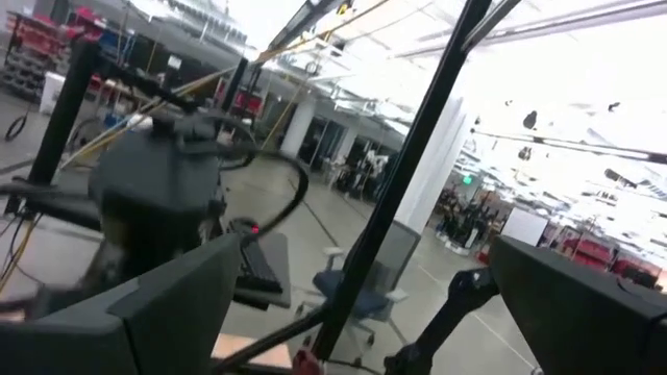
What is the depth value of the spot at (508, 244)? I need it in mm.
I'd estimate 98 millimetres.
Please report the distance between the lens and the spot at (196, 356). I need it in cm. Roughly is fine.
It's roughly 8 centimetres from the lens.
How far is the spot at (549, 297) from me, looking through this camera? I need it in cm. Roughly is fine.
Looks like 8 centimetres.
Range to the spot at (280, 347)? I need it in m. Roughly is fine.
Close to 0.88 metres.
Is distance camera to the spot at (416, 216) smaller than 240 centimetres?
no
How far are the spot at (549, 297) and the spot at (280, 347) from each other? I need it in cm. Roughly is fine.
It comes to 91 centimetres.
